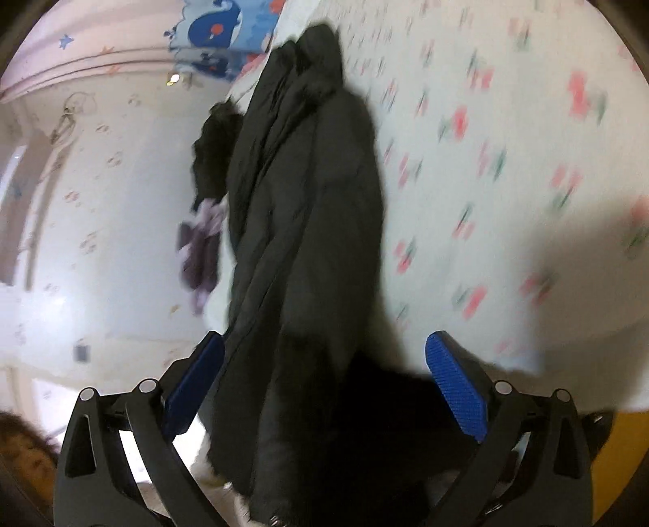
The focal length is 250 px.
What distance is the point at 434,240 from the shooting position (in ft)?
0.360

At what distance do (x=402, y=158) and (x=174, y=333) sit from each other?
1.203 metres

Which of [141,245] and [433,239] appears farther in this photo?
[141,245]

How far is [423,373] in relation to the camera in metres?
0.114

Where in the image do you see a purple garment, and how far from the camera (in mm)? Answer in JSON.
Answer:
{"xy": [199, 251], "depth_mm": 775}

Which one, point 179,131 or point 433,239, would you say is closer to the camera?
point 433,239

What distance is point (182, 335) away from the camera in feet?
3.319

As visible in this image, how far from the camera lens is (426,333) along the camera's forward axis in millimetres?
113

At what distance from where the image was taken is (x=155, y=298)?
3.231 ft

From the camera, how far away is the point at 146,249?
101.2cm

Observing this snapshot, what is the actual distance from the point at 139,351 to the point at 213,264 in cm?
64.7

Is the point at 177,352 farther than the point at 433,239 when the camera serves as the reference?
Yes

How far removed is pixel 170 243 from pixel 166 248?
3.7 centimetres

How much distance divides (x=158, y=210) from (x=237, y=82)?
76.1 centimetres

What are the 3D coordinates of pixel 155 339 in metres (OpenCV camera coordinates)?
(-0.778, 0.357, 0.940)

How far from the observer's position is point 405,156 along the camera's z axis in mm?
129

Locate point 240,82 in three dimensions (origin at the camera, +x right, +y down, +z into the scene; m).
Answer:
(-0.373, -0.833, 0.877)

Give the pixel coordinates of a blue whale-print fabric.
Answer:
(219, 28)

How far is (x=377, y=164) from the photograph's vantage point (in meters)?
0.150
